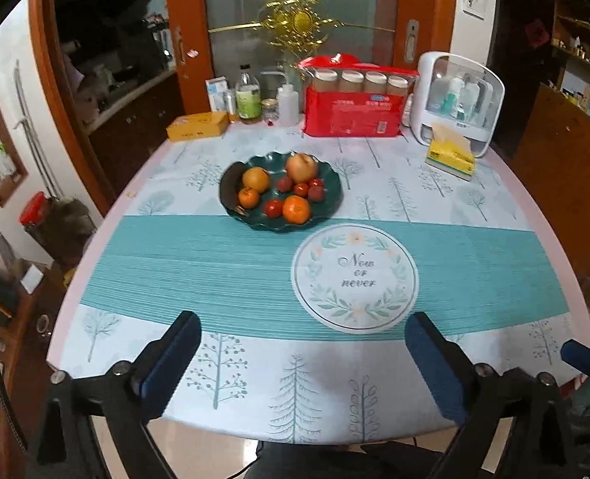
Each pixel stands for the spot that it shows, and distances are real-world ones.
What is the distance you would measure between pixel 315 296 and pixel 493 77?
77.4 centimetres

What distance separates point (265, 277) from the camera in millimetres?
389

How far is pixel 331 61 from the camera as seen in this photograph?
52.8cm

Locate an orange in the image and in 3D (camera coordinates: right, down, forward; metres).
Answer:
(295, 209), at (0.001, -0.050, 0.420)

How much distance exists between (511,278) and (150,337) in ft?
2.084

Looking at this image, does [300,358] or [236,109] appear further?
[236,109]

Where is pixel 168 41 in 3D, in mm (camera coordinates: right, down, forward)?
(-1192, -1851, 1668)

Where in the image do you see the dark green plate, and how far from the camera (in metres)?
(331, 206), 0.453 metres

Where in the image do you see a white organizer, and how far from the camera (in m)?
(455,98), 0.582 m

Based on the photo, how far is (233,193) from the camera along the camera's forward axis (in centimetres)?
46.3

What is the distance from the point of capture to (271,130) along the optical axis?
71.6 centimetres

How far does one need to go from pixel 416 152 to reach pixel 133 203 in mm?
742

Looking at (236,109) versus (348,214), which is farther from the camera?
(236,109)

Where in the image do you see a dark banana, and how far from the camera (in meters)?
[229, 187], 0.466 meters

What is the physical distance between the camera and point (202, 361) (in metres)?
0.302

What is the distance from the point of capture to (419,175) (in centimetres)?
56.4

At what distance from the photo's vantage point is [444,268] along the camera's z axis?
1.273ft

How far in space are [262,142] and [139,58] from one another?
200.1 centimetres

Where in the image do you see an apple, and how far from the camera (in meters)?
(301, 166), 0.485 meters

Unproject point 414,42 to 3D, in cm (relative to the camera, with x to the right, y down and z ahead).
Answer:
(37.7, -63.3, 57.8)

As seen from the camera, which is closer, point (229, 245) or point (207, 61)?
point (229, 245)

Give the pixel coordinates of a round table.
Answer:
[91,294]

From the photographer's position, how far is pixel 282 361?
0.305m
